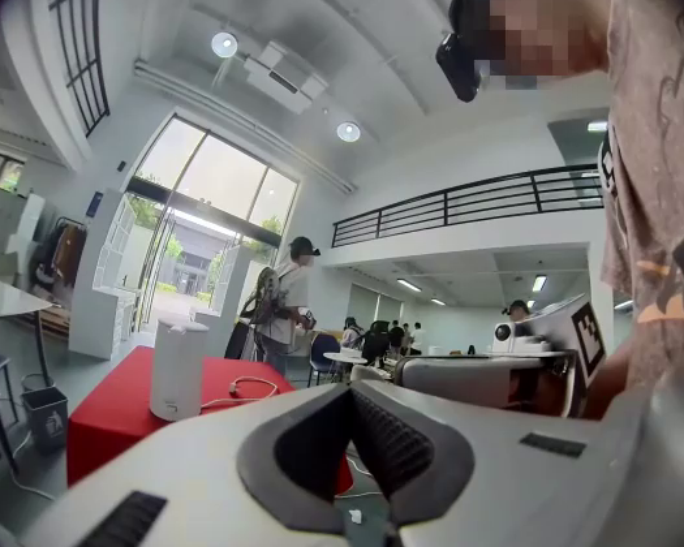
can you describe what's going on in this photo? it's a wide, fisheye-style view of a bright, high-ceilinged room with big windows, a balcony railing and several people around. a white appliance with a cord sits on a red-covered table, and a person wearing a cap and a backpack stands behind it. the gripper fills the bottom of the view, and someone in a patterned top is close by on the right.
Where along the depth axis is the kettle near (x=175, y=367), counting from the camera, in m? About 0.28 m.
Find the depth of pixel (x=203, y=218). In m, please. 3.07 m, roughly.
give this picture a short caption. a gripper's view of a busy indoor workspace
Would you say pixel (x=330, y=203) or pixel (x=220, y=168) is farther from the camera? Pixel (x=330, y=203) is deeper.
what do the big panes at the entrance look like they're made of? glass, with dark frames
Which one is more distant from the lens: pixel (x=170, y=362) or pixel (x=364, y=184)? That's pixel (x=364, y=184).
